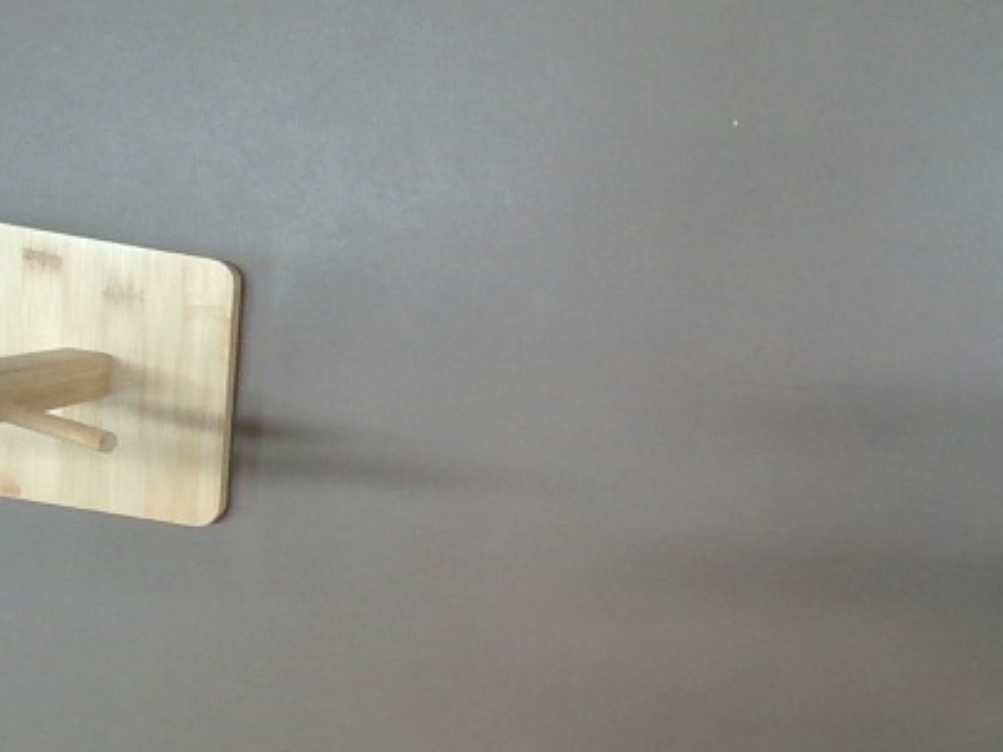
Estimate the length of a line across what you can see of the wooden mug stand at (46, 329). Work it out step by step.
Actual span: about 15.7 cm
Edge pixels: (21, 497), (61, 237)
Span in the image = sqrt((61 - 21)^2 + (497 - 237)^2) = 263 px
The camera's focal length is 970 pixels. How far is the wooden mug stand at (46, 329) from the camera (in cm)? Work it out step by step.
Distance from the camera = focal length * actual span / span in the image = 970 * 15.7 / 263 = 57.9 cm
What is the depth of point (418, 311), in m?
0.566
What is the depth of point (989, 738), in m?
0.641
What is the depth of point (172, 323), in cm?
55.4
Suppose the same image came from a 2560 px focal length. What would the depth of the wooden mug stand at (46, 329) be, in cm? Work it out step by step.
Distance from the camera = focal length * actual span / span in the image = 2560 * 15.7 / 263 = 152.8 cm
